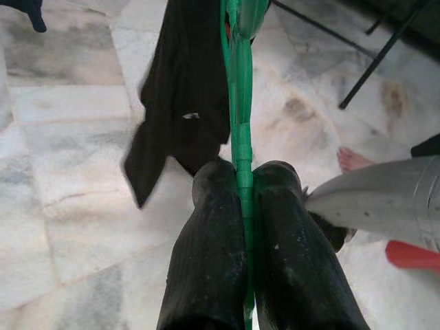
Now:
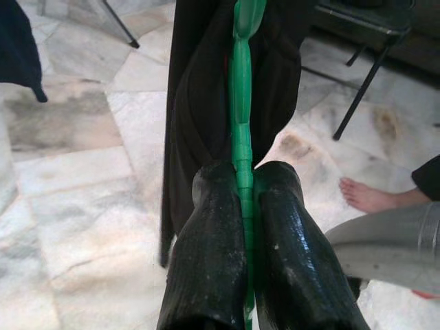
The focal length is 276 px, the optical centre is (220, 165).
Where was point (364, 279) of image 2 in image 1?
[351, 229]
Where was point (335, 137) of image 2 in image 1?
[341, 106]
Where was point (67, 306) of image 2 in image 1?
[57, 233]
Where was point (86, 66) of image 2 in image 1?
out of view
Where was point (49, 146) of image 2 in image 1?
[47, 75]
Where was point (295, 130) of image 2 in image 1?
[302, 93]
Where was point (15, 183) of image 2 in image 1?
[10, 108]
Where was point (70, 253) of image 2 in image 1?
[63, 184]
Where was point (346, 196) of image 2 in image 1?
[342, 165]
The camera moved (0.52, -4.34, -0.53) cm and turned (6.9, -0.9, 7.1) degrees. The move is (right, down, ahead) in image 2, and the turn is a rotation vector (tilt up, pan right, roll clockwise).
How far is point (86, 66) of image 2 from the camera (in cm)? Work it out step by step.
In image 1: out of view, so can't triangulate
Depth by eye ≈ 98.4 cm
